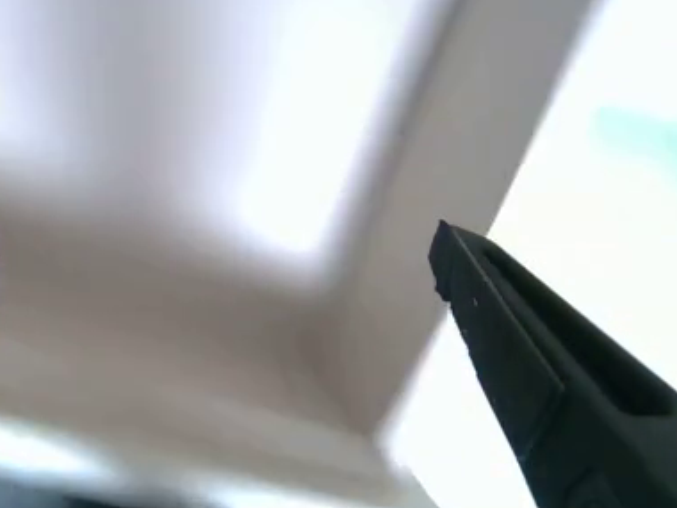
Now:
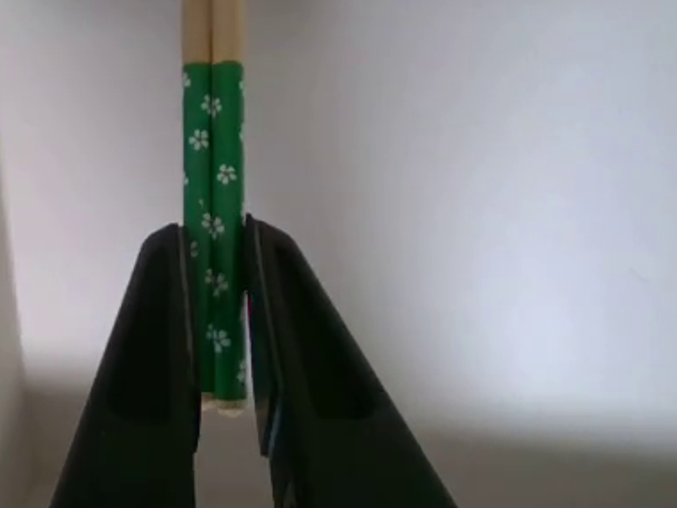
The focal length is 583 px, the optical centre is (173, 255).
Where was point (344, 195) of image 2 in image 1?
[148, 102]
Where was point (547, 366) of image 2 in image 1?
[237, 231]
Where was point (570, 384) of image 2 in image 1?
[248, 244]
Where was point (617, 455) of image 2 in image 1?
[267, 297]
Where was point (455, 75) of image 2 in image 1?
[211, 52]
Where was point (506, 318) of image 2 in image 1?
[220, 195]
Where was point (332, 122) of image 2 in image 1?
[149, 58]
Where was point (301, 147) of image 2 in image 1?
[131, 67]
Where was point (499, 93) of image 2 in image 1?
[229, 67]
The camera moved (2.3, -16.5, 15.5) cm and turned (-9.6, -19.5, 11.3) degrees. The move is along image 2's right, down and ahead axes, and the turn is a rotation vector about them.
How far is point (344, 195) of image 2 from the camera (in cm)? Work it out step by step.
Same point in image 1: (148, 102)
Lens distortion: small
Without the rotation = (148, 102) rotated by (9.6, 19.5, -11.3) degrees = (312, -28)
Disparity in y = -28 - 195 = -223 px
Pixels from centre = -28 - 255 = -283 px
Depth = (focal length · move down - pixels from centre · move ahead) / disparity = (583 · (-16.5) - (-283) · 15.5) / (-223) = (-9619.5 - (-4386.5)) / (-223) = -5233 / (-223) = 23.5 cm
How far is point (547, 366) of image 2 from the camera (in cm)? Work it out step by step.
Same point in image 1: (237, 231)
Lens distortion: small
Without the rotation = (237, 231) rotated by (9.6, 19.5, -11.3) degrees = (440, 88)
Disparity in y = 88 - 366 = -278 px
Pixels from centre = 88 - 255 = -167 px
Depth = (focal length · move down - pixels from centre · move ahead) / disparity = (583 · (-16.5) - (-167) · 15.5) / (-278) = (-9619.5 - (-2588.5)) / (-278) = -7031 / (-278) = 25.3 cm
